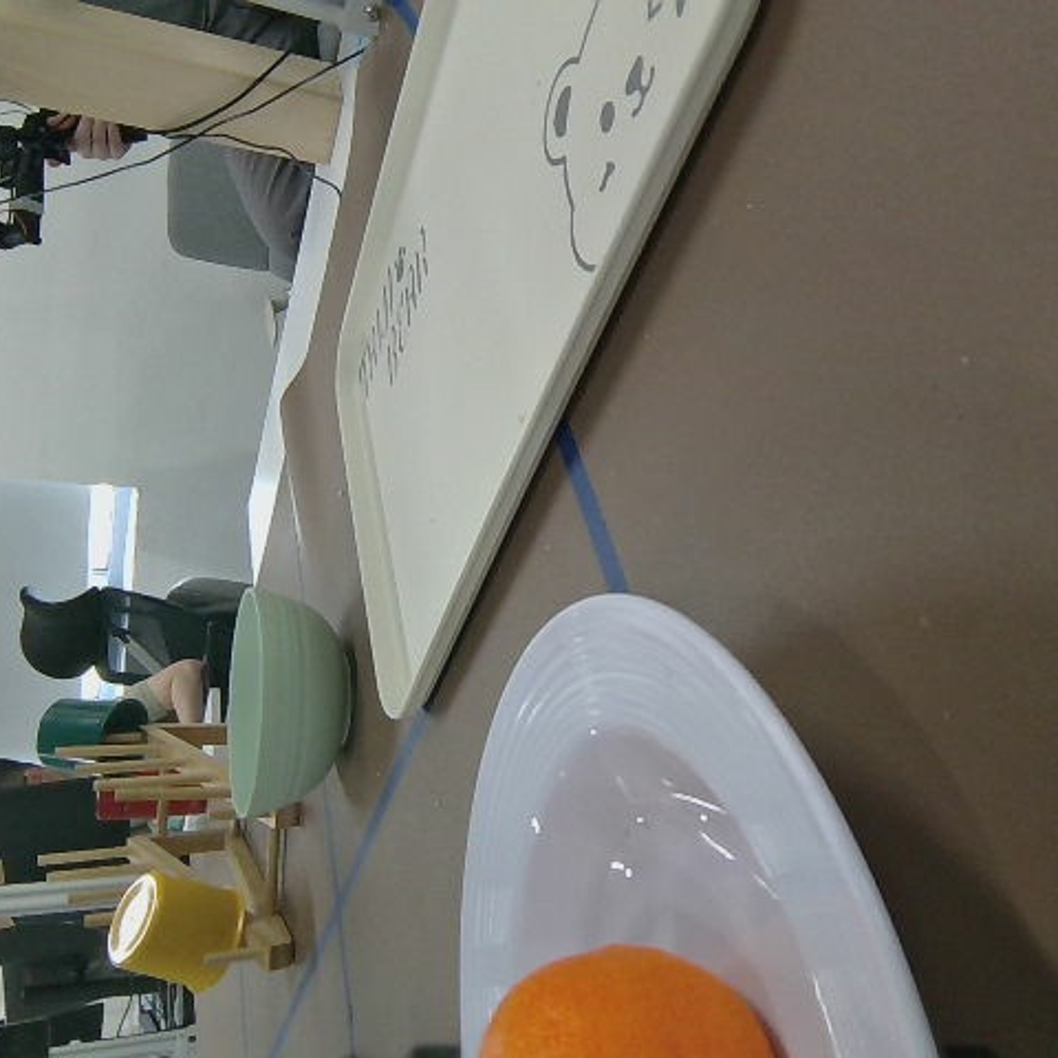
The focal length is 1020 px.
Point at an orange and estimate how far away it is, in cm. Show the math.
Position in the image: (618, 1001)
Opposite edges: (503, 1001), (746, 1001)
Apparent size = 746 - 503 = 243 px
Actual size ≈ 5.0 cm
Depth = focal length · actual size / apparent size = 1020 · 5.0 / 243 = 21.0 cm
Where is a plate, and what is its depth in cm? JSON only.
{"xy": [653, 805], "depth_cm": 25.0}
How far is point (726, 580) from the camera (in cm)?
25.3
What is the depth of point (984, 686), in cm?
17.9
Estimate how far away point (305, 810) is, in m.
0.711
